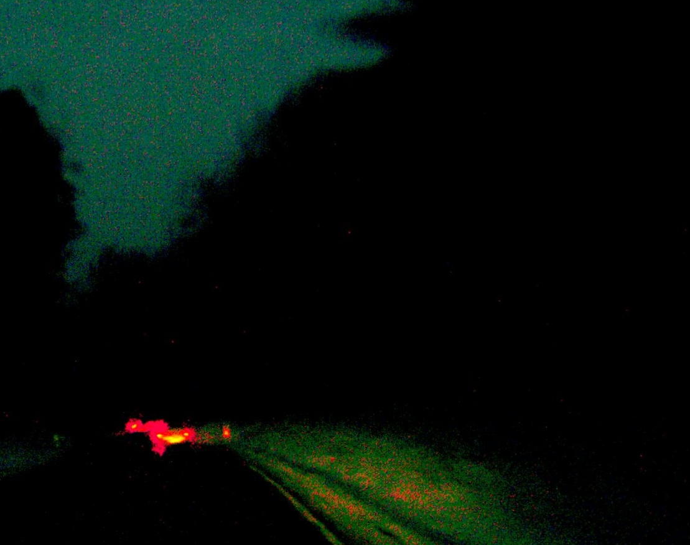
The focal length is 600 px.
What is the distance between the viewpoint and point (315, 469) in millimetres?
14180

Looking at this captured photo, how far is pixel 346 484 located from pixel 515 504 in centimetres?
492

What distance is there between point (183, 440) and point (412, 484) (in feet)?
58.2

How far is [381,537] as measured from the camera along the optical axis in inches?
265

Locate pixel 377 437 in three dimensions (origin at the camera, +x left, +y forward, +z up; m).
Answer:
(-0.90, 15.15, -4.00)

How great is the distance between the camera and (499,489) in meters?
8.15

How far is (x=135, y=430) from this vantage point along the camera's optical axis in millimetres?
41349

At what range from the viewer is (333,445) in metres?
17.5

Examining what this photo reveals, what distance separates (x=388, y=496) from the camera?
986cm

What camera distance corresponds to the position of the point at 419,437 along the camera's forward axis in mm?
12967

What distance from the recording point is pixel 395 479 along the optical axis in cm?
1084

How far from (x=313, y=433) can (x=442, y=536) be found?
1573 centimetres

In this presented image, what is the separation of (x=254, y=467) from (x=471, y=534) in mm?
9768

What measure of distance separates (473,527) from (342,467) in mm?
7087

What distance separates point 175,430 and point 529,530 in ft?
71.0

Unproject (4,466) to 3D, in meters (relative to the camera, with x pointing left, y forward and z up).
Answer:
(9.55, 15.12, -5.24)

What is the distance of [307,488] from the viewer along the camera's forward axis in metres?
11.2

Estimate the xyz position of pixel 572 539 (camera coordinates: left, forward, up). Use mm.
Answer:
(-2177, 5972, -2513)
